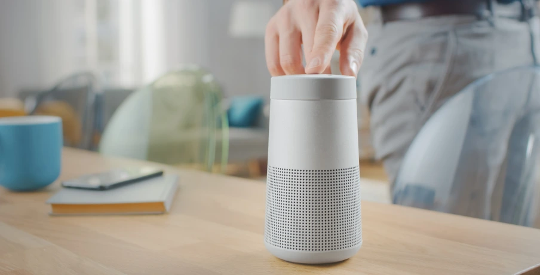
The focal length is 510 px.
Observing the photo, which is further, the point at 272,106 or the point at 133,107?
the point at 133,107

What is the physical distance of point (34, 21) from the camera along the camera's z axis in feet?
17.9

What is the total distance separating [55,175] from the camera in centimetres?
75

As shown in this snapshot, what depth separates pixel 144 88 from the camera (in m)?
1.22

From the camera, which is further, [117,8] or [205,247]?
[117,8]

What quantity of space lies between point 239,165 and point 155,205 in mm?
4140

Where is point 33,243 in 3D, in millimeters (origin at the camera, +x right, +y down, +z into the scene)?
(-230, 103, 498)

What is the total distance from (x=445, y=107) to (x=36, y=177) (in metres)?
0.59

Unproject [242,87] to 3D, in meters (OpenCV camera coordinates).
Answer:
(-0.34, -0.63, 6.43)

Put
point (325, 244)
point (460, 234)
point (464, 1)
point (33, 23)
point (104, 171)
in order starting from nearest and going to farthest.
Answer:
point (325, 244) < point (460, 234) < point (104, 171) < point (464, 1) < point (33, 23)

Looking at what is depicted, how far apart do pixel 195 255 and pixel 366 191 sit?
234 cm

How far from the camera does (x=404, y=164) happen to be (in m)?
0.73

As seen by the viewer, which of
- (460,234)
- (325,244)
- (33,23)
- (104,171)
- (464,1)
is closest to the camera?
(325,244)

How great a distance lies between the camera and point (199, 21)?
6.00 metres

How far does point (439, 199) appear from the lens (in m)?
0.69

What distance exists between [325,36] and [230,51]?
5.94 meters

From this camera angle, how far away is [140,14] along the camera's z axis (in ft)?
18.6

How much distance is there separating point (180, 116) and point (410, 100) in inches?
21.8

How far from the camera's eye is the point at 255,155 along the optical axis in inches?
165

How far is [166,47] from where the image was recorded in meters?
5.80

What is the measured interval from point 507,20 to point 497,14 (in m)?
0.04

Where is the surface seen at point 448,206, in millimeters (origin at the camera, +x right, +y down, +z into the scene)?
(241, 93, 688)

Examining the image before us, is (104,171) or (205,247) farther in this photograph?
(104,171)
